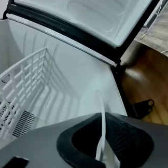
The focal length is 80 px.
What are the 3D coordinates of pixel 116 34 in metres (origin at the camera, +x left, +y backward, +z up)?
(-0.094, -0.198, 0.153)

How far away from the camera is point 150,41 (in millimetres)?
950

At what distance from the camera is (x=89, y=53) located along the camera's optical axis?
0.817 ft

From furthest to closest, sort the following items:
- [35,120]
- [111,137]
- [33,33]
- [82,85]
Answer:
[82,85] > [35,120] > [33,33] > [111,137]

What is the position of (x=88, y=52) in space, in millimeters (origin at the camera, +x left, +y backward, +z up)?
(-14, -246, 105)

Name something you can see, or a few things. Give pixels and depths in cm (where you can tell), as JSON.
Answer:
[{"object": "open white fridge", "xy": [67, 60], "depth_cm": 26.7}, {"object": "white wire shelf", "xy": [13, 94]}, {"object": "fridge door", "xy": [91, 11], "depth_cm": 17.2}]

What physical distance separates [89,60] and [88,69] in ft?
0.110

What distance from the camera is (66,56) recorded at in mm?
259

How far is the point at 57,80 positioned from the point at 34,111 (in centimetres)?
14.7

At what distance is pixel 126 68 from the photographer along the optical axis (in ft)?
0.769

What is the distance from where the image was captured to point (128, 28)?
147 millimetres

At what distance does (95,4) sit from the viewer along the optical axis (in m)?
0.158

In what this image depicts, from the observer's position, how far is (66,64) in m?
0.277

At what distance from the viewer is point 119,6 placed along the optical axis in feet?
0.485

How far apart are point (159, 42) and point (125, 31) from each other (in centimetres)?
130.1

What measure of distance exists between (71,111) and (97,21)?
0.338 m

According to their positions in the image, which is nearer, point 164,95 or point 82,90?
point 164,95

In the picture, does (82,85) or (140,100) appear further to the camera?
(82,85)
